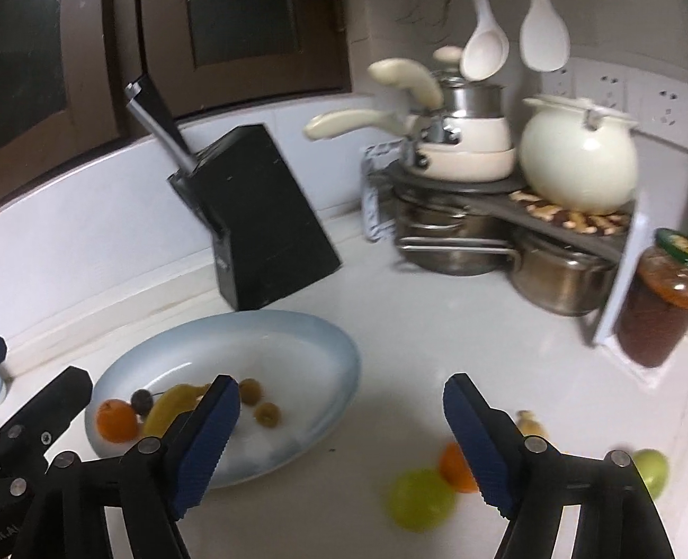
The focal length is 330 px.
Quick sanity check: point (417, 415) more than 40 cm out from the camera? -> No
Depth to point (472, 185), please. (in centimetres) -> 37.7 cm, roughly.
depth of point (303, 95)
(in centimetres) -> 49.9 cm.
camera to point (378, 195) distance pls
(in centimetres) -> Its depth is about 50.5 cm.
